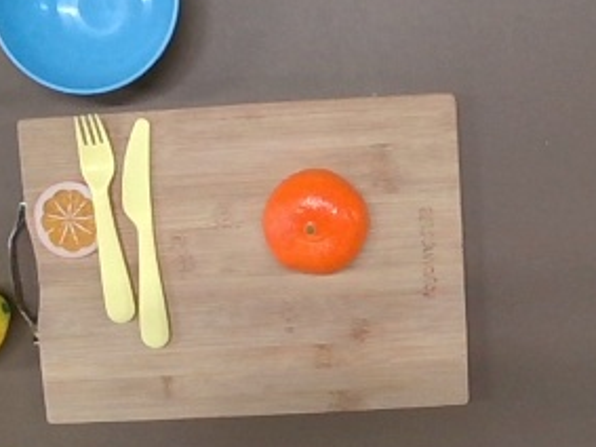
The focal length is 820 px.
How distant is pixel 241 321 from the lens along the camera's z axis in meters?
0.629

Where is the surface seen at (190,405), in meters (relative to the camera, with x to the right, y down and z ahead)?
(-0.082, 0.140, 0.644)

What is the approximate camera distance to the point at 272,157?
606 mm

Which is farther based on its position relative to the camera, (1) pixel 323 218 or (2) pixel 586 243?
(2) pixel 586 243

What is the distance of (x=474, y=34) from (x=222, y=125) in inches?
7.87

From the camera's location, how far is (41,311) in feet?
2.103

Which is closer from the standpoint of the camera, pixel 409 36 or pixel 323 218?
pixel 323 218

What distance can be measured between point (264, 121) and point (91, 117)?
0.424 feet

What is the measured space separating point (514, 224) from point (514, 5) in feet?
0.540

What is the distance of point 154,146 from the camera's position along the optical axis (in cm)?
61.2

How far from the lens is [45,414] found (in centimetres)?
66.7

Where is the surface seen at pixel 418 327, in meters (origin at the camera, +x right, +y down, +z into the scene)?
(0.091, 0.078, 0.619)

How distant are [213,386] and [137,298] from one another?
0.090m

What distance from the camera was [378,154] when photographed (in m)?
0.601

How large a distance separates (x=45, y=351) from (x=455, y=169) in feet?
1.128

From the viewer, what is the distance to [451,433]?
2.115ft

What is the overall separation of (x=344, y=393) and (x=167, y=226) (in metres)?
0.185

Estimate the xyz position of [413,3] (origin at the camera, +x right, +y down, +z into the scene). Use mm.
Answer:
(87, -164, 597)

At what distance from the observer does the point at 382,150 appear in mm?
600

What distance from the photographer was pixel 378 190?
605 mm
